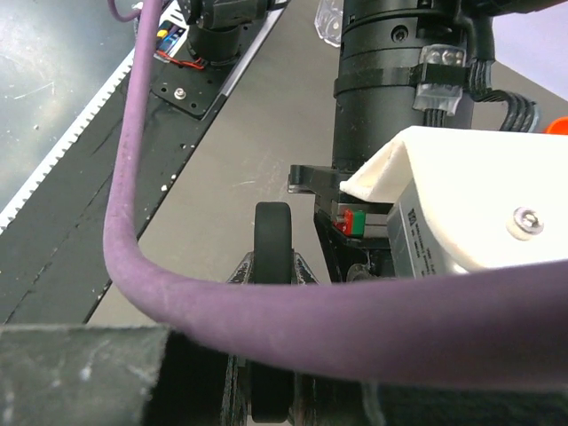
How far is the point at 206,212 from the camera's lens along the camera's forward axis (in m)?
0.398

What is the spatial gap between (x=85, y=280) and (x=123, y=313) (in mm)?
51

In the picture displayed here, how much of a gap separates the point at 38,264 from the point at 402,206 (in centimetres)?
38.2

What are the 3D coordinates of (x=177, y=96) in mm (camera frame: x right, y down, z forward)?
(-128, -144, 417)

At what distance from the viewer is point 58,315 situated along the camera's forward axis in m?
0.336

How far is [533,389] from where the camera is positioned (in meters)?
0.031

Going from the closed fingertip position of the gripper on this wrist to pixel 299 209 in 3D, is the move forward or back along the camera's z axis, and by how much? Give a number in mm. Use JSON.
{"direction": "forward", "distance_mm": 274}

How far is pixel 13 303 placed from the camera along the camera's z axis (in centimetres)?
32.8

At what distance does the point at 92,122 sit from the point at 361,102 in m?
0.361

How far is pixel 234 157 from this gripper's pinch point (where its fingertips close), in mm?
294

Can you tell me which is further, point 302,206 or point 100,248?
point 302,206

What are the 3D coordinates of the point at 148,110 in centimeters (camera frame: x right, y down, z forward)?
(-16.0, -12.5, 41.0)

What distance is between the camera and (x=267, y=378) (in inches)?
3.96

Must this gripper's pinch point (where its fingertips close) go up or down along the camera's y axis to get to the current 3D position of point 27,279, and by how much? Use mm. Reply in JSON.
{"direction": "down", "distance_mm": 42}

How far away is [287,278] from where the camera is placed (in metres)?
0.102

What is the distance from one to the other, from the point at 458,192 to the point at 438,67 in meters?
0.079

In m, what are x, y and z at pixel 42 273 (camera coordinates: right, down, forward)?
(-0.239, 0.057, 0.341)

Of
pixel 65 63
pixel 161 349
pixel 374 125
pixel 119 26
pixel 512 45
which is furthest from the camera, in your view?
pixel 512 45

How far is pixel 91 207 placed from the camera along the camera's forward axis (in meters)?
0.367

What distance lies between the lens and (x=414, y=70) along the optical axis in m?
0.121

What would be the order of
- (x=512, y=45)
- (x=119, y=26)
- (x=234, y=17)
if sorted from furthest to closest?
1. (x=512, y=45)
2. (x=119, y=26)
3. (x=234, y=17)

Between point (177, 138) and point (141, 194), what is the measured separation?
0.266ft

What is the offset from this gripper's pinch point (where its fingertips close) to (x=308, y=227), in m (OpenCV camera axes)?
(0.033, -0.006, 0.269)

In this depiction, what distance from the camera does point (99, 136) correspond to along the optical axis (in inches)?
15.28

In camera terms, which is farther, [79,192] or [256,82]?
[256,82]

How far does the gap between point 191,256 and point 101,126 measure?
180mm
